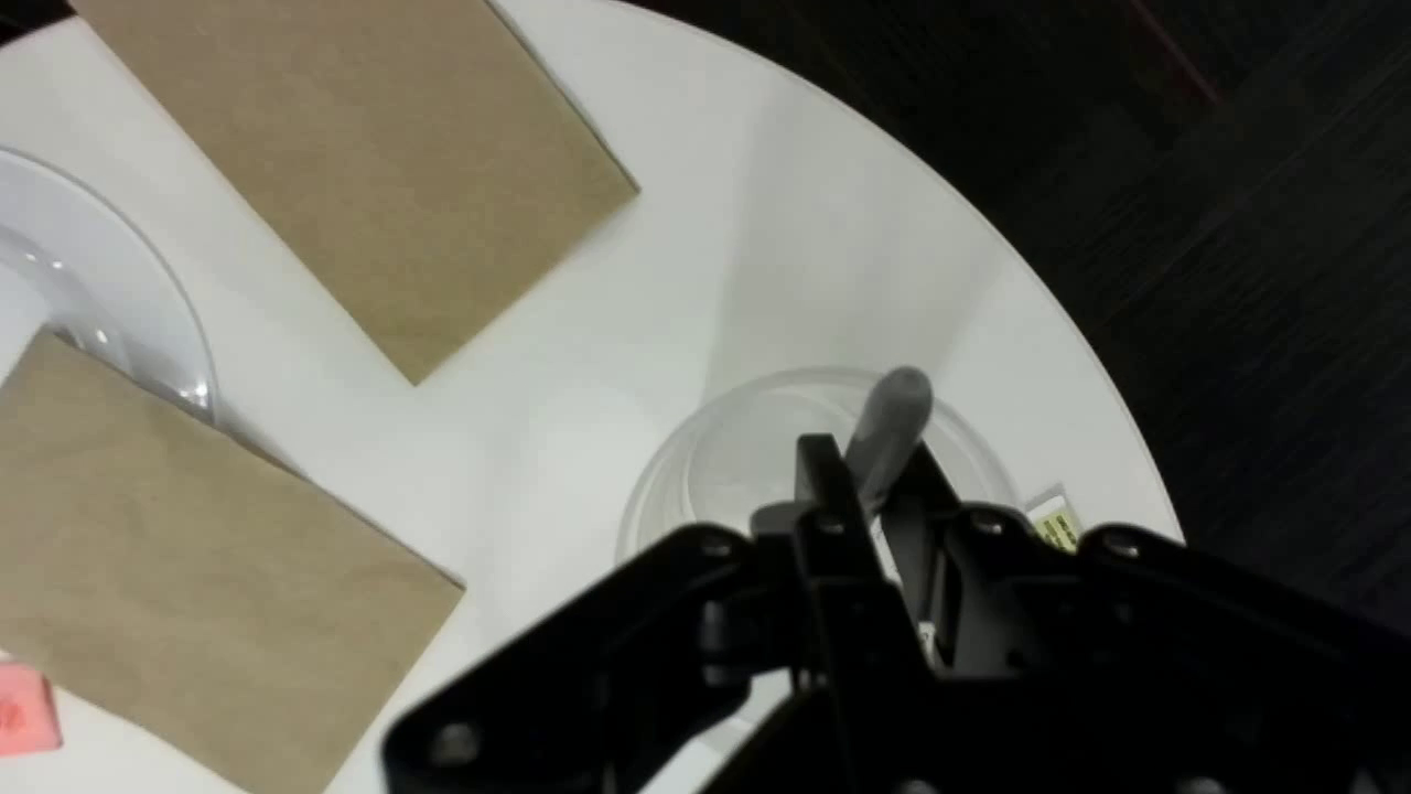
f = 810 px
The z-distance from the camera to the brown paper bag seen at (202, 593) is 279 millimeters.
